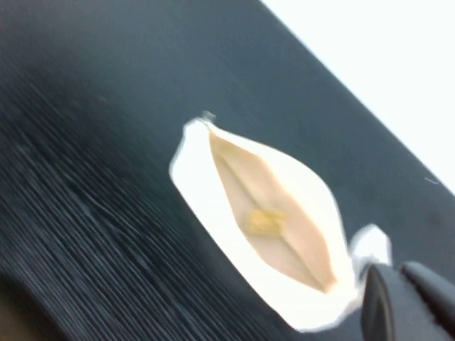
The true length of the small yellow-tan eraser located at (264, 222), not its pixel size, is 0.035m.
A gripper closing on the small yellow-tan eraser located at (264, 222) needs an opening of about 0.025m.
